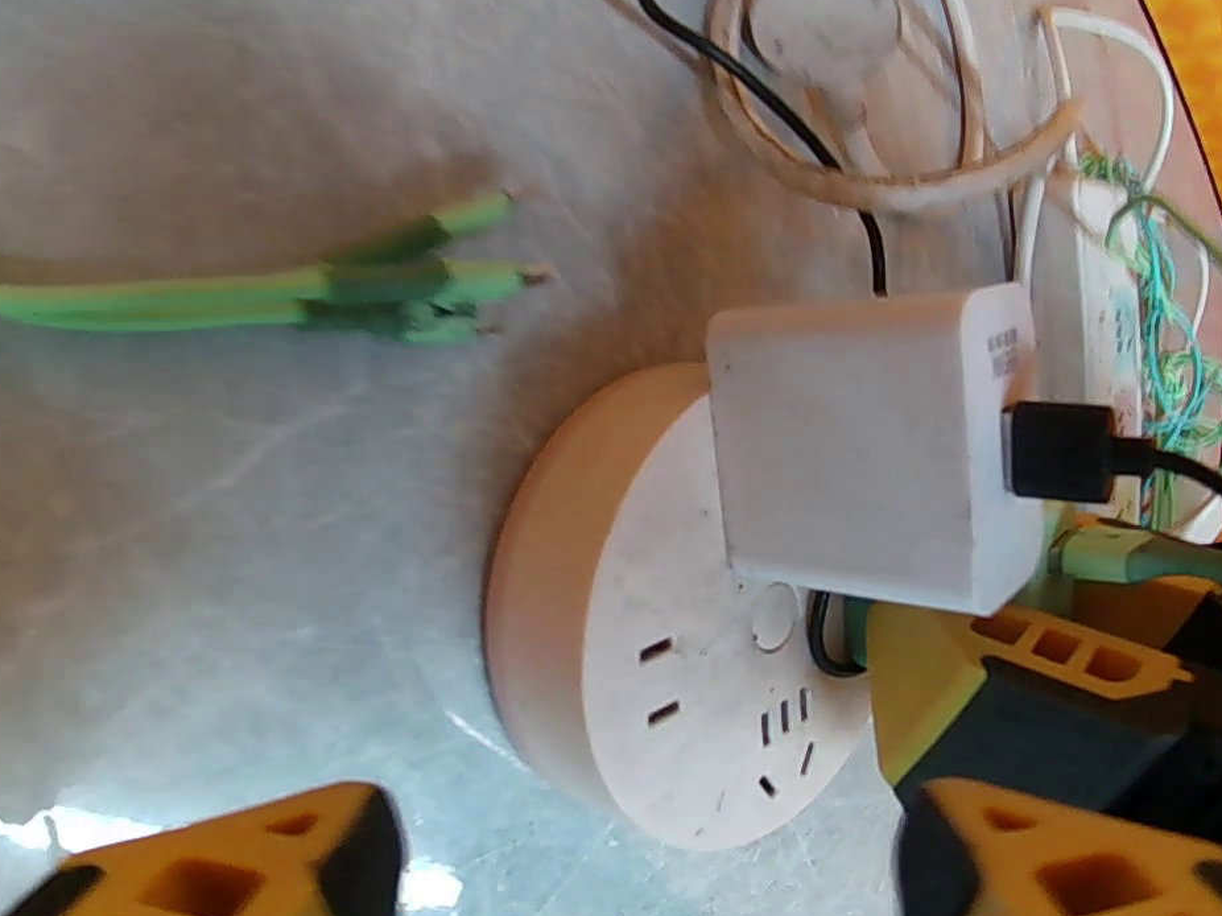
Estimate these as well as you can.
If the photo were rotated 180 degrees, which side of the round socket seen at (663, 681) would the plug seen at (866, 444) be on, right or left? left
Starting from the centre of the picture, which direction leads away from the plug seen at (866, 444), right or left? left
